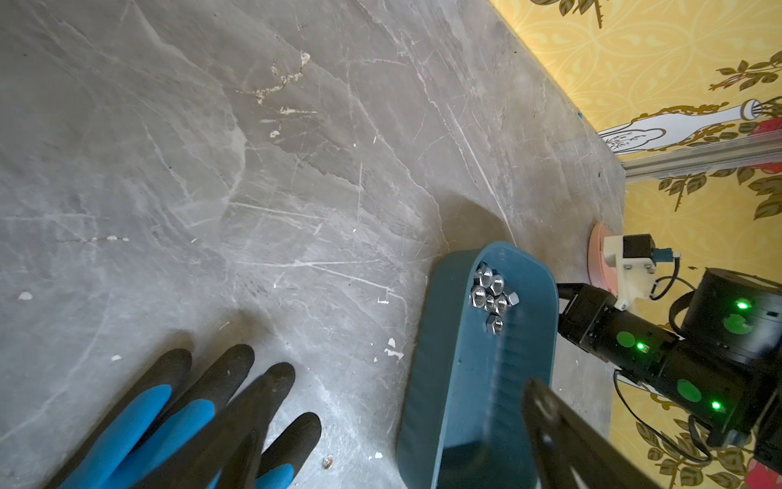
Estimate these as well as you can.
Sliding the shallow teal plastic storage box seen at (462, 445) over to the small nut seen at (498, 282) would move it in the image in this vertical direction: up.
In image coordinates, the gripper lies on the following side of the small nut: left.
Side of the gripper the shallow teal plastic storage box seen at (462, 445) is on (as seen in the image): right
